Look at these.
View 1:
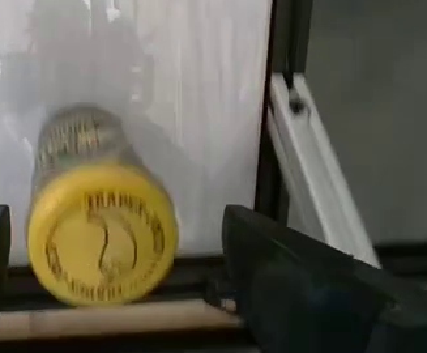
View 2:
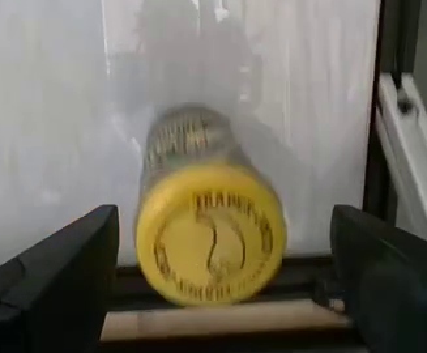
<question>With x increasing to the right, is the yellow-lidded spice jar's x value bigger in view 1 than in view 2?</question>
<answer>no</answer>
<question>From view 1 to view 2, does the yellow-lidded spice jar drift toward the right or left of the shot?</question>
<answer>right</answer>
